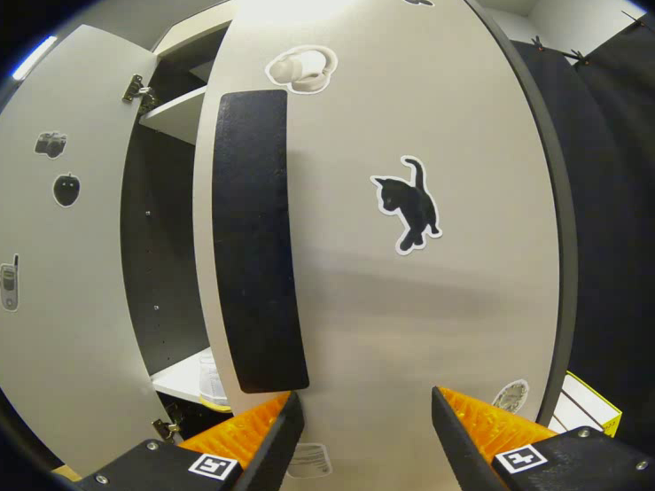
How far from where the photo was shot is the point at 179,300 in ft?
1.456

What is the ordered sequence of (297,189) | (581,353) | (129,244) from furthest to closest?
(581,353)
(129,244)
(297,189)

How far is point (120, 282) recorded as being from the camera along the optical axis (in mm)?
315

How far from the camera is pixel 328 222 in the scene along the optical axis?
144 mm

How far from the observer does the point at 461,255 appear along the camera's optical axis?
0.147 meters

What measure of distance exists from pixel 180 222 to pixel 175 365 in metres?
0.283

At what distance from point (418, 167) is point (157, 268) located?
1.398ft

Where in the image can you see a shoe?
(212, 377)

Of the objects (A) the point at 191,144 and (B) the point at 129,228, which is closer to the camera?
(B) the point at 129,228

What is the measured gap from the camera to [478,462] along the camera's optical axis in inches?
2.27

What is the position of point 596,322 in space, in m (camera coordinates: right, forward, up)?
(0.640, 0.419, -0.201)

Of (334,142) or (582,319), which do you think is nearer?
(334,142)

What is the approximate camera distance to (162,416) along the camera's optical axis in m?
0.308

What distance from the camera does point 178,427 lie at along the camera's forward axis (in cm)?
32.3

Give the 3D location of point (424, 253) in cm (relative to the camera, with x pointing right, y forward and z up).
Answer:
(5.2, 14.6, -0.5)

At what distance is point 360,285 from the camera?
14.4 cm

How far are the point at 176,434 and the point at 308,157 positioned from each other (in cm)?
50.0

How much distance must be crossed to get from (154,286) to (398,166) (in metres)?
0.418
